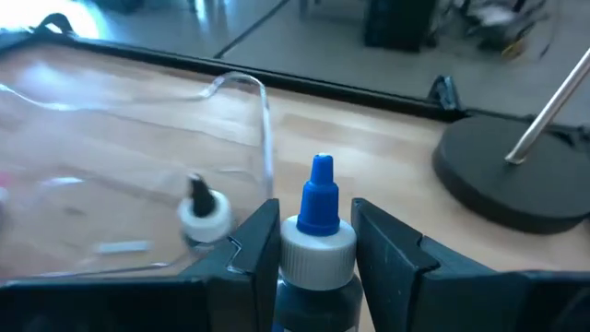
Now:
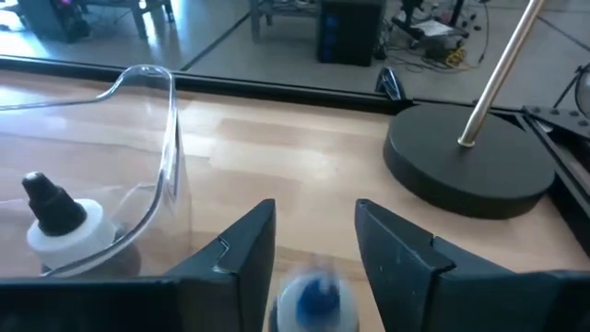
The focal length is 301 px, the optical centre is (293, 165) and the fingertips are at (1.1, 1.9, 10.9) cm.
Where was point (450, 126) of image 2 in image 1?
[501, 142]
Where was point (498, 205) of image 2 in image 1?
[538, 222]
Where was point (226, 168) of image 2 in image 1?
[289, 161]
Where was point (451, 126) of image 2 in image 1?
[501, 142]
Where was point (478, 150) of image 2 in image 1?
[526, 168]
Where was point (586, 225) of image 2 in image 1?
out of view
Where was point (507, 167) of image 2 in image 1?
[553, 187]
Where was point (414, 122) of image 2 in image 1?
[467, 134]
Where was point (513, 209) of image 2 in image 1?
[553, 227]
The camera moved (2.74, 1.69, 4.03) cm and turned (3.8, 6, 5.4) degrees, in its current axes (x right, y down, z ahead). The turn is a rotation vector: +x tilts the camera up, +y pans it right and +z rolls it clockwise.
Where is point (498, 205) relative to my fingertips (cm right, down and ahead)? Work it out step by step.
Match in image 1: (538, 222)
Lens distortion: small
With the camera's turn undone = (538, 222) rotated by (-3.8, -6, -5.4) degrees = (497, 217)
Parallax in y = 217 - 205 = 12 px
Pixels from centre = 217 - 165 = 52 px
Depth = (focal length · move down - pixels from centre · move ahead) / parallax = (301 · 1.69 - 52 · 4.03) / 12 = (508.69 - 209.56) / 12 = 299.13 / 12 = 24.9 cm
Right of the camera ≈ 17.2 cm
Down from the camera ≈ 3.4 cm
Offset = (right, down, depth) - fingertips = (17.2, 3.4, 24.9) - (1.1, 1.9, 10.9) = (16.1, 1.5, 14.0) cm
Would closing now pinch that exact spot? no
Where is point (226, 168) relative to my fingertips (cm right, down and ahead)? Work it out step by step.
Match in image 1: (289, 161)
Lens distortion: small
With the camera's turn undone = (289, 161) rotated by (-3.8, -6, -5.4) degrees = (258, 183)
Parallax in x = 258 - 226 = 32 px
Pixels from centre = 258 - 293 = -35 px
Depth = (focal length · move right - pixels from centre · move ahead) / parallax = (301 · 2.74 - (-35) · 4.03) / 32 = (824.74 - (-141.05)) / 32 = 965.79 / 32 = 30.2 cm
Right of the camera = (x - centre x) · depth / focal length = (226 - 293) · 30.2 / 301 = -6.7 cm
Down from the camera = (y - centre y) · depth / focal length = (168 - 165) · 30.2 / 301 = 0.3 cm
Offset = (right, down, depth) - fingertips = (-6.7, 0.3, 30.2) - (1.1, 1.9, 10.9) = (-7.8, -1.6, 19.3) cm
Would closing now pinch that exact spot? no
